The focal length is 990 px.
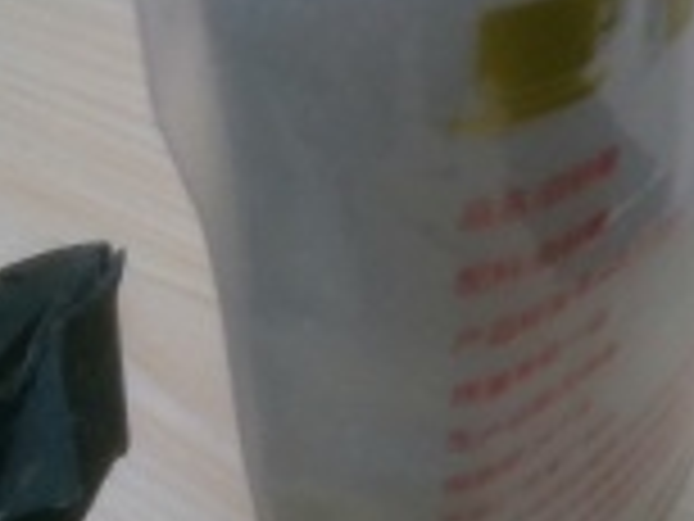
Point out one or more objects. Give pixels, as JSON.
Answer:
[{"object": "upright bag", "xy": [478, 183]}]

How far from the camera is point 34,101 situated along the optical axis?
0.905 ft

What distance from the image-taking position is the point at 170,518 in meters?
0.17

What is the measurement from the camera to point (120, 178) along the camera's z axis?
0.821ft

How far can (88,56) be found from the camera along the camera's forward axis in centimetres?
29.4
